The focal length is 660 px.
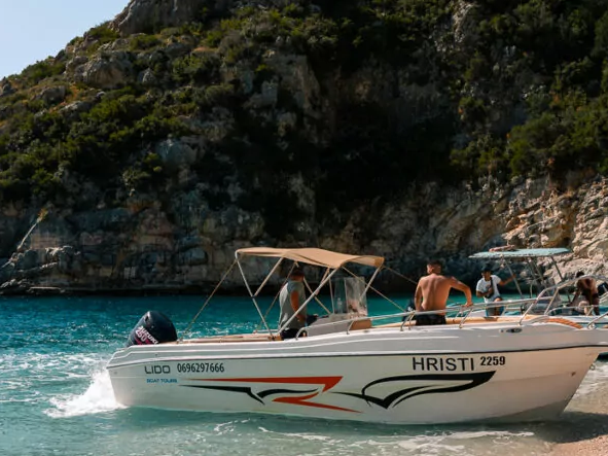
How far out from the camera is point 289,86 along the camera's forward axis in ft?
162

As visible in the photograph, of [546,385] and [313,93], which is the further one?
[313,93]

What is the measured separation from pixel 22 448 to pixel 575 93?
131ft

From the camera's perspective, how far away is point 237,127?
4798 cm

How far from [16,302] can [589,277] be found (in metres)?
34.6

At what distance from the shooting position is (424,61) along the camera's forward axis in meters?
49.5

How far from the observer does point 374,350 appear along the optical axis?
9378 millimetres

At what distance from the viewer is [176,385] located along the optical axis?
11.4 m

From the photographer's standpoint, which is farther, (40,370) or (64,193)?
(64,193)

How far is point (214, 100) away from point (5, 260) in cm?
1745

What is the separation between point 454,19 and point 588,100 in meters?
12.9

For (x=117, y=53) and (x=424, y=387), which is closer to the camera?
(x=424, y=387)

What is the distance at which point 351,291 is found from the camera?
37.7 feet

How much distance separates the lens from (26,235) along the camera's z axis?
44.8 metres

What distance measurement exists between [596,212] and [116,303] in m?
27.1

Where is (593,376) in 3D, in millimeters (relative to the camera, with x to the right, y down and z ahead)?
(5526, 2834, 12286)

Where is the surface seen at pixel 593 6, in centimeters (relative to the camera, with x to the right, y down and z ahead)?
(2059, -1577, 4517)

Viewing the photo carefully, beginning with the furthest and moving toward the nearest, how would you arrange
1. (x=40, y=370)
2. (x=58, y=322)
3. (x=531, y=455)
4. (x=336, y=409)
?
(x=58, y=322)
(x=40, y=370)
(x=336, y=409)
(x=531, y=455)

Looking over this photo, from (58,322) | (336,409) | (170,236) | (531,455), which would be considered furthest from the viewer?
(170,236)

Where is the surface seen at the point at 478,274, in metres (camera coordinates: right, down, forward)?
(10.57, 2.79, 39.22)

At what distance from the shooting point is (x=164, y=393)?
1159 centimetres

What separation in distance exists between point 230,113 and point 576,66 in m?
24.2

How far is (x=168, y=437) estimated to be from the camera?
398 inches
